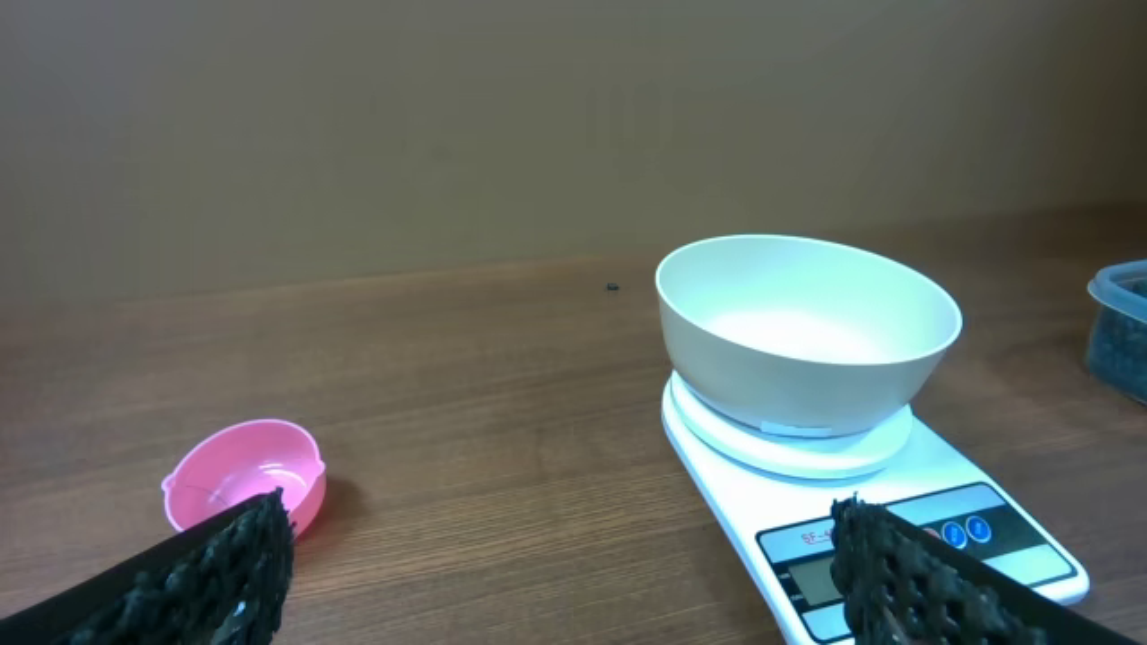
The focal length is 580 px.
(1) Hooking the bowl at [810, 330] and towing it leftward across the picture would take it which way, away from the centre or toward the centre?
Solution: Toward the centre
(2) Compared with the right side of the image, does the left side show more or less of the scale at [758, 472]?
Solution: Less
